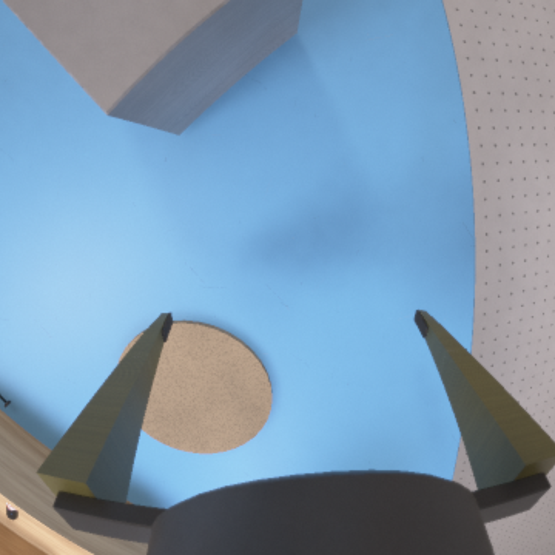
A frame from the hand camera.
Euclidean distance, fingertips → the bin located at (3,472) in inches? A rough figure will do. 10 in
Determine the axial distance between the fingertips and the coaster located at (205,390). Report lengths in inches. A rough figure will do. 1 in
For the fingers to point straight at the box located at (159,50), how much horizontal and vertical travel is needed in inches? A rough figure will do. Left 2 in and up 4 in
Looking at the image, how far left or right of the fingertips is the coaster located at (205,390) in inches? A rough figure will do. Left 2 in
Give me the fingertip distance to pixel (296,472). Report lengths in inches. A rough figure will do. 6 in
